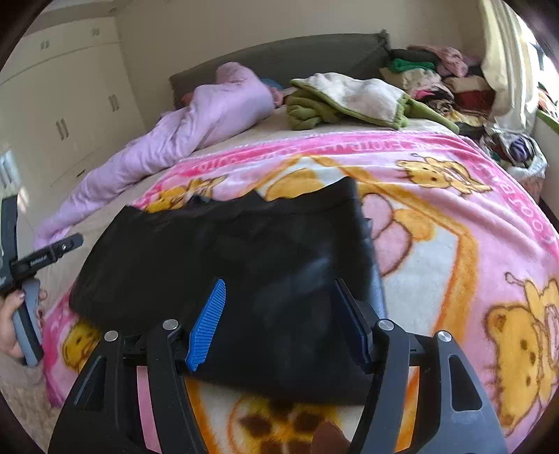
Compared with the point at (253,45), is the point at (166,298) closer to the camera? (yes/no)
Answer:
yes
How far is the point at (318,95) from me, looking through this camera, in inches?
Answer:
approx. 27.5 in
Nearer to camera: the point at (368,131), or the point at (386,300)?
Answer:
the point at (386,300)
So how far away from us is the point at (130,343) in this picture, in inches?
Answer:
approx. 2.5 in
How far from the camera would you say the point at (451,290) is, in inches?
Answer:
approx. 6.6 in
